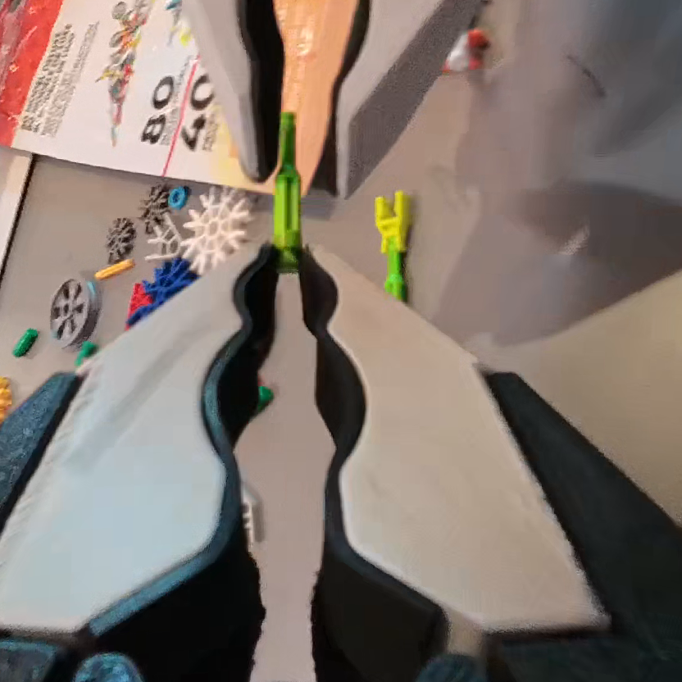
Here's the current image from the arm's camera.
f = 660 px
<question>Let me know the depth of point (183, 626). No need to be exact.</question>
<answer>about 7 cm</answer>
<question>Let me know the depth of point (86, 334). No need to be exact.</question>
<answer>about 31 cm</answer>
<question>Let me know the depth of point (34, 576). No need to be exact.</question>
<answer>about 7 cm</answer>
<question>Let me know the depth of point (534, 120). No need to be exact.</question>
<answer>about 19 cm</answer>
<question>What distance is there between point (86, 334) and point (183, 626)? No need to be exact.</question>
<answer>about 26 cm</answer>
